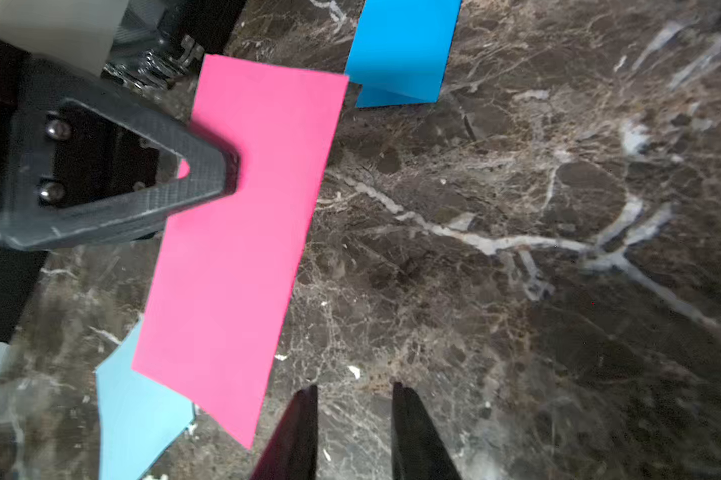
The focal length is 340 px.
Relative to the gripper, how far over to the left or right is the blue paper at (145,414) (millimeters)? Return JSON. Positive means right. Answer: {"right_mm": -164}
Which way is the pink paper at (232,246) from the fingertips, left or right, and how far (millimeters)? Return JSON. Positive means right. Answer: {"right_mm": -42}
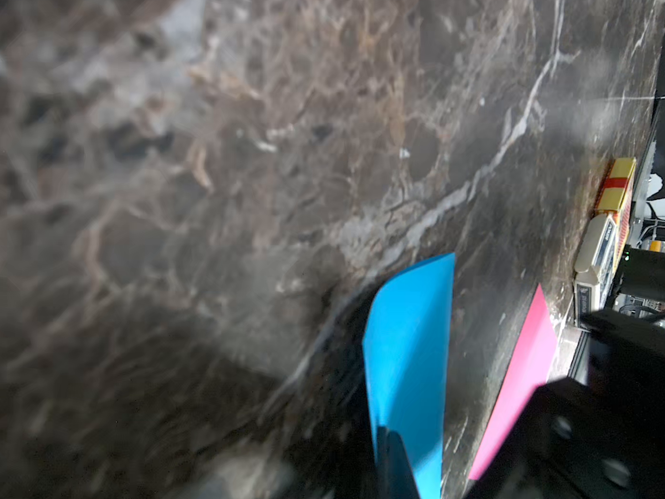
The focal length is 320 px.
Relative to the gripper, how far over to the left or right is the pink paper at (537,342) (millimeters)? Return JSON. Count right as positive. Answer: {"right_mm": 115}
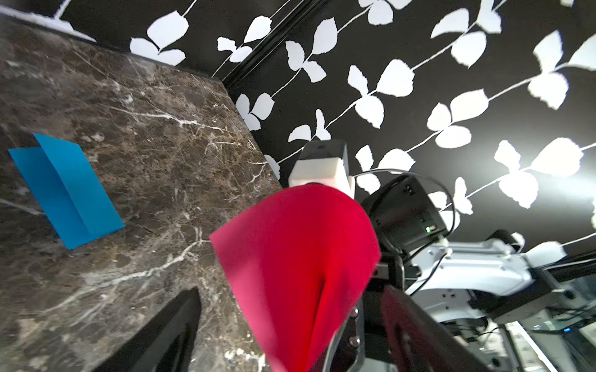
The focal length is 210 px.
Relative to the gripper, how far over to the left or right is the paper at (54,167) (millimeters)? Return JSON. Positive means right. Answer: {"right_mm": -257}
